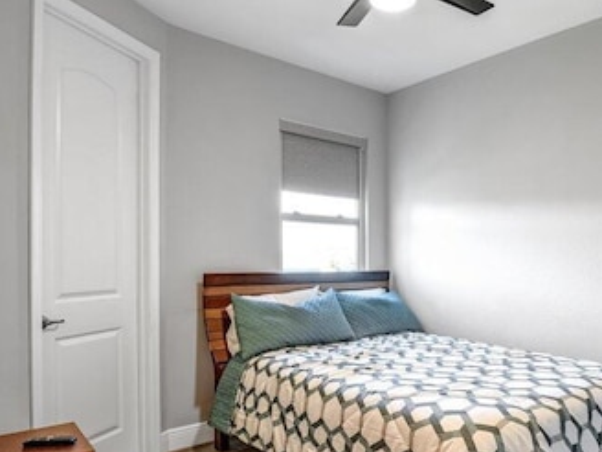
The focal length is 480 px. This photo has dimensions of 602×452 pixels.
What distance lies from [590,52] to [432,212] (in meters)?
1.61

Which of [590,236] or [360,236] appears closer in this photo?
[590,236]

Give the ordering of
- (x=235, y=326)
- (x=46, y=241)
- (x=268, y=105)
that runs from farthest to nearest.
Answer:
(x=268, y=105), (x=235, y=326), (x=46, y=241)

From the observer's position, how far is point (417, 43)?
10.9 ft

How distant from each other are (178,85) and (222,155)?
50 cm

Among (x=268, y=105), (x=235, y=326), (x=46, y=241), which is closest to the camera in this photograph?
(x=46, y=241)

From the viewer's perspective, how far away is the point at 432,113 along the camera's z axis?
155 inches

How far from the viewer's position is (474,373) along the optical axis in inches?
88.9

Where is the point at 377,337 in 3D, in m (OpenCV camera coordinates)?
(0.57, 0.81, 3.40)

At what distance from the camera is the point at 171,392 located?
10.4 ft

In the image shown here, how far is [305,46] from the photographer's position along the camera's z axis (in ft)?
11.6

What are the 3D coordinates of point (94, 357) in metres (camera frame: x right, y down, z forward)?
(-1.07, 0.71, 2.80)

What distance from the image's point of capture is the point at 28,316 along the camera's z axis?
2.39m

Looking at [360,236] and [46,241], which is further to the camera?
[360,236]

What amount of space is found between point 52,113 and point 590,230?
2996 millimetres

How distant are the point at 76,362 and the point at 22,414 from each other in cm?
40

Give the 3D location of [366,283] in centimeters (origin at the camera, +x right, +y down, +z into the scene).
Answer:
(58, 50, 405)

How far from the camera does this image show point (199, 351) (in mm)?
3318

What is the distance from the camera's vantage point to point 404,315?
12.0 feet

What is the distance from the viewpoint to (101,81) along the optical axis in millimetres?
2902

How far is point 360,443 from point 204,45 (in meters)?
2.74

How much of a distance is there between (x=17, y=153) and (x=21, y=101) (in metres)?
0.23
